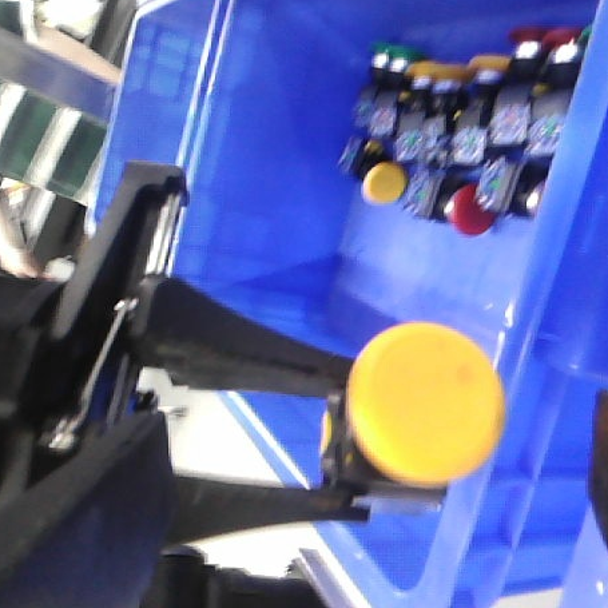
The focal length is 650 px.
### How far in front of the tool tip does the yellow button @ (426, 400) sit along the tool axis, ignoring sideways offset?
The yellow button @ (426, 400): 31 millimeters.

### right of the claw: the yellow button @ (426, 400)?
Yes

